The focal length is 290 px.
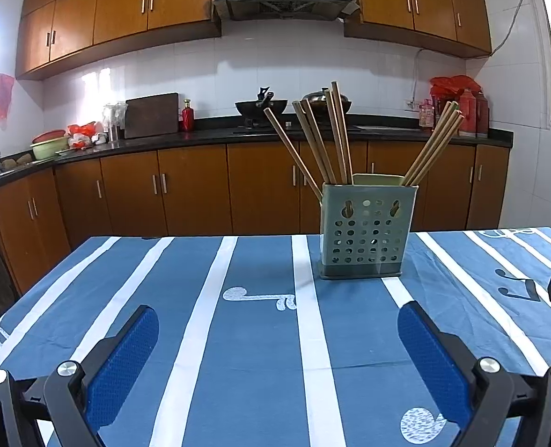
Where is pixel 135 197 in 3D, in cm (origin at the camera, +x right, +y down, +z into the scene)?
(-78.2, -14.5, 148.4)

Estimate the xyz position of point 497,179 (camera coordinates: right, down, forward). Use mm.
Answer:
(1544, -304, 1561)

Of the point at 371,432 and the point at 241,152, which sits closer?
the point at 371,432

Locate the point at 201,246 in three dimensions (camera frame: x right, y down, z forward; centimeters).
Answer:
(-13.7, 4.3, 52.1)

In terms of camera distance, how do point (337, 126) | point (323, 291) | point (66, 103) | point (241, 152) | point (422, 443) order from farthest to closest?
point (66, 103), point (241, 152), point (323, 291), point (337, 126), point (422, 443)

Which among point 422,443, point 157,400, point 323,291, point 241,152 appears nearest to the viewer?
point 422,443

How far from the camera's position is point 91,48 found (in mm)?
1337

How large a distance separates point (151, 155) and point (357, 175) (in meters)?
1.300

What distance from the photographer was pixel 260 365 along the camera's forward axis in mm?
262

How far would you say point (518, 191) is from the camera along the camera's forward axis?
1.462 m

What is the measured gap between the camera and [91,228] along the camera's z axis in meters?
1.530

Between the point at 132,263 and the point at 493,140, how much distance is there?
2.102 meters

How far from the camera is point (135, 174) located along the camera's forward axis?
4.719 ft

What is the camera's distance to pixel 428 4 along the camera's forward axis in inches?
51.74

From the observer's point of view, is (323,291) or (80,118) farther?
(80,118)

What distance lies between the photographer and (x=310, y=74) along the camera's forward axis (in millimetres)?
1819

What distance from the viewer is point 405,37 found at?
1561 millimetres

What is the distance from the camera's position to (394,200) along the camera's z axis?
0.362m

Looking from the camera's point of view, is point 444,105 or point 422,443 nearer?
point 422,443

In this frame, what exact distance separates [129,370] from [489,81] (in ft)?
8.248

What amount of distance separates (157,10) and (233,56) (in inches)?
25.20

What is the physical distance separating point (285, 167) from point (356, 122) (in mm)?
830

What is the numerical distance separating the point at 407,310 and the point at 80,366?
4.64 inches
